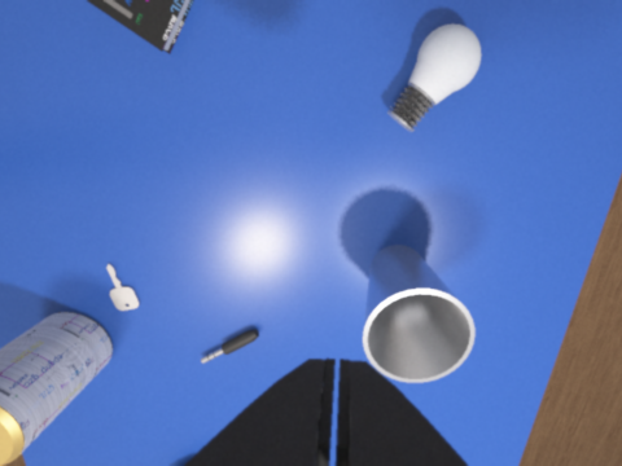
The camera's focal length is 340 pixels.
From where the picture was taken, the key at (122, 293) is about 0.350 m away.
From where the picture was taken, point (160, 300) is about 0.353 m away.
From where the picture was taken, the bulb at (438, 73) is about 0.223 m away.
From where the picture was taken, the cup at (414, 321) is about 0.280 m away.
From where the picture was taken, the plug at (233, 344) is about 0.347 m away.
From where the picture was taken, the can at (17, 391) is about 0.282 m away.
